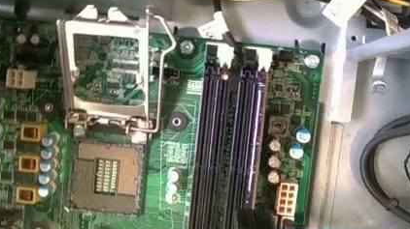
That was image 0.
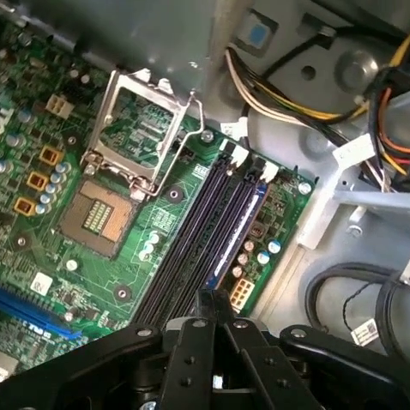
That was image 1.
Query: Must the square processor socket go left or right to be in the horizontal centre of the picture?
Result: right
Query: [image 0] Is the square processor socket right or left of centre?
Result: left
